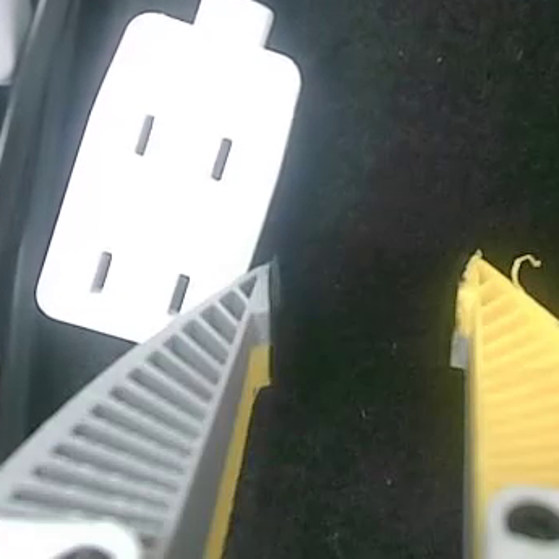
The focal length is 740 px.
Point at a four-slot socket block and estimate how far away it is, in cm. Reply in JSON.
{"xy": [169, 203], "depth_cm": 10.9}
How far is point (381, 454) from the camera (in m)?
0.14
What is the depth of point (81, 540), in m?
0.07
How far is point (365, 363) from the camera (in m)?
0.14
